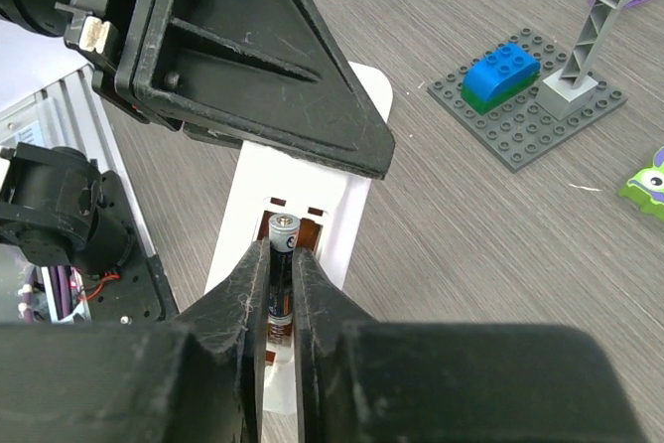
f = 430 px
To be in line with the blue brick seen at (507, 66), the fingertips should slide 8 in right.
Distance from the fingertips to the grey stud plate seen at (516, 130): 14 in.
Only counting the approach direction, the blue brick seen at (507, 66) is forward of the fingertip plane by 10 in.
